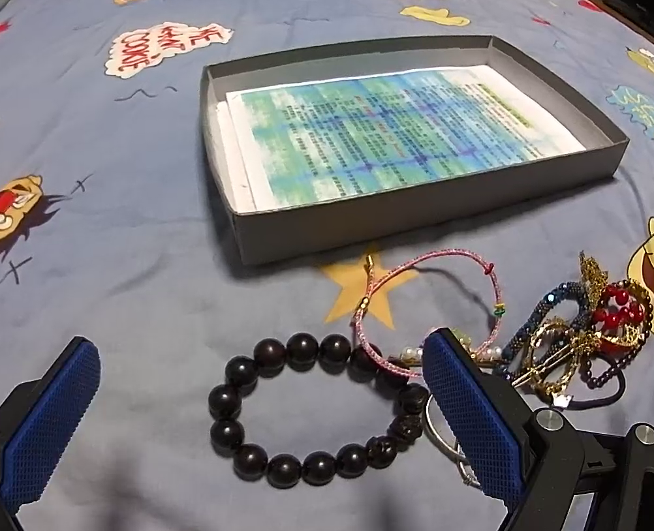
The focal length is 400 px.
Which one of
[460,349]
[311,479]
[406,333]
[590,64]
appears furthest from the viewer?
[590,64]

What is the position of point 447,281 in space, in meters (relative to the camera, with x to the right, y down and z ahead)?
(0.065, 0.009, 0.210)

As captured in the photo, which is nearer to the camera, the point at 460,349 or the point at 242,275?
the point at 460,349

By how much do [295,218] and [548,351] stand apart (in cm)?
15.5

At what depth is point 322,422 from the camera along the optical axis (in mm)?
172

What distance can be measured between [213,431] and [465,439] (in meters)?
0.111

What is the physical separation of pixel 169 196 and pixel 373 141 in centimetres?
14.5

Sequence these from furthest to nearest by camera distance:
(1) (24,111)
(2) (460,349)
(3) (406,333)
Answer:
1. (1) (24,111)
2. (3) (406,333)
3. (2) (460,349)

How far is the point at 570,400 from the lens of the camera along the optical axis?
0.588ft

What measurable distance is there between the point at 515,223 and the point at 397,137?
0.349ft

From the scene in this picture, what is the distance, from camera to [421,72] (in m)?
0.344

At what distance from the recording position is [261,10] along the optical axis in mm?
460

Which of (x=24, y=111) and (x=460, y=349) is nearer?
(x=460, y=349)

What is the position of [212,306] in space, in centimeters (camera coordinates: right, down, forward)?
(-5.6, 2.1, 19.1)

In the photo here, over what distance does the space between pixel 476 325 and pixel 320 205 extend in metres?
0.102

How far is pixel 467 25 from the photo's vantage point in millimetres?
451

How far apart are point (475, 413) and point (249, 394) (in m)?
0.115

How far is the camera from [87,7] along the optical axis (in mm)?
505

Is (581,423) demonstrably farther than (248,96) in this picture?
No

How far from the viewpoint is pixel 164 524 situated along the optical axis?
5.30 inches

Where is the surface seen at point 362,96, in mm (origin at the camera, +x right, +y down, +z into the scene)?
(33, -140, 316)

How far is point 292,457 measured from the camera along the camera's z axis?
0.159m

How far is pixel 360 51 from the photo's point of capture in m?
0.321
